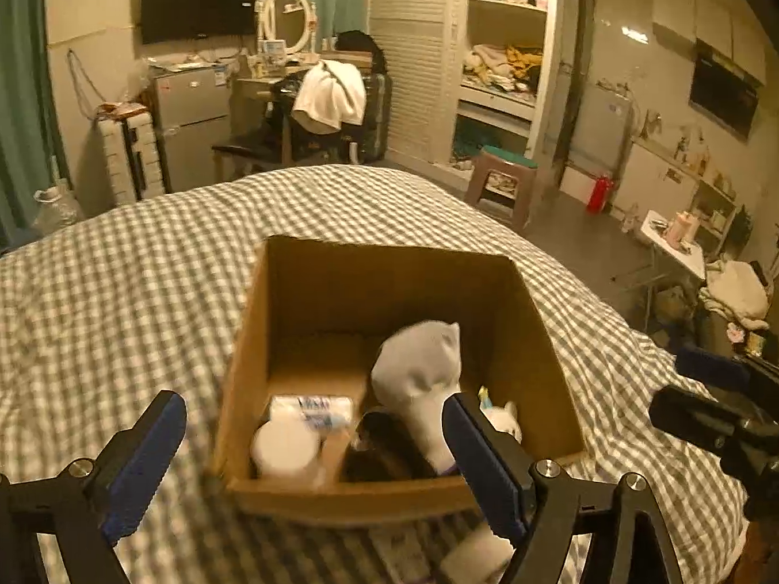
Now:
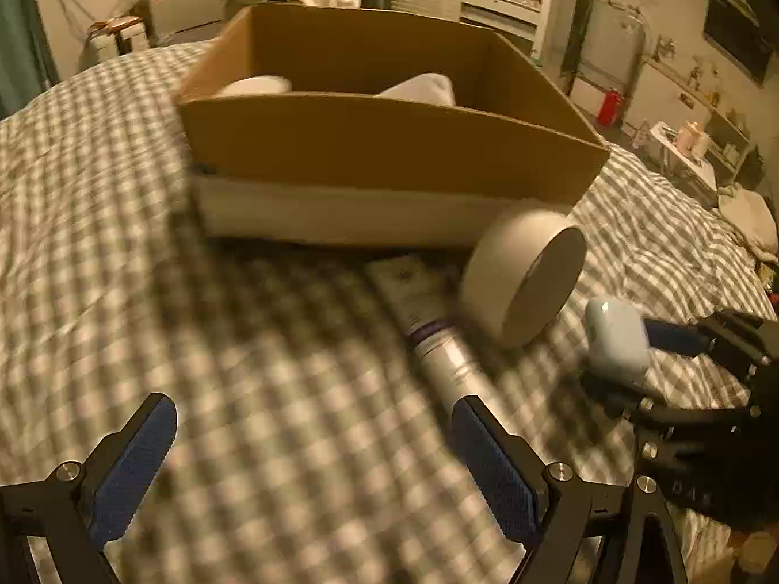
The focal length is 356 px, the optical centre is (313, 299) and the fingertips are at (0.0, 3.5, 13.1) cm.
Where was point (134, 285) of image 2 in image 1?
[181, 546]
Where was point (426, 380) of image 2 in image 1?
out of view
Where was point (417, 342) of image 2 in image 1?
out of view
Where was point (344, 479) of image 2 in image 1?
out of view
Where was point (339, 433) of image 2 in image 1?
out of view
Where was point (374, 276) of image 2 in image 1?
[373, 539]
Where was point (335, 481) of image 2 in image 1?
out of view
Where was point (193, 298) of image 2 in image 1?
[233, 565]
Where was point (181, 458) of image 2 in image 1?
out of view
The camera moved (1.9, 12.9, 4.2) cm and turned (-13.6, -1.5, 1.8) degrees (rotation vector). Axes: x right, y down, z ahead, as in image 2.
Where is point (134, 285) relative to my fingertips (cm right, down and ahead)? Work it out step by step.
Same point in image 1: (181, 546)
Lens distortion: too large to triangulate
Estimated depth ≈ 17.9 cm
Right of the camera ≈ -9.9 cm
Down from the camera ≈ -0.8 cm
From the fingertips = (right, down, depth) − fingertips = (-9.9, -0.8, 17.9) − (0.0, 3.5, 13.1) = (-9.9, -4.3, 4.8) cm
Between the fingers? no
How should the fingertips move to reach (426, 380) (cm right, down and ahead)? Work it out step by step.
Same point in image 1: out of view, so can't triangulate
Estimated depth ≈ 16.8 cm
Right of the camera ≈ 5.6 cm
Down from the camera ≈ 4.0 cm
From the fingertips = (right, down, depth) − fingertips = (5.6, 4.0, 16.8) − (0.0, 3.5, 13.1) = (5.6, 0.5, 3.7) cm
Between the fingers? no
